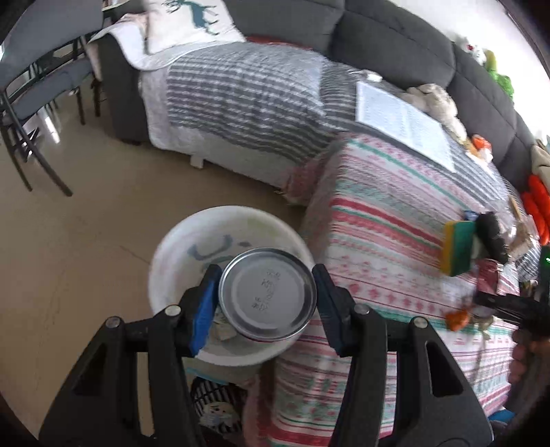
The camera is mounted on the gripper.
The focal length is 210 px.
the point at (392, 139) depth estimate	384 mm
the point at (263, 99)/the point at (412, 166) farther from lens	The point at (263, 99)
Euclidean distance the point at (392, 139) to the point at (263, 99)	306 mm
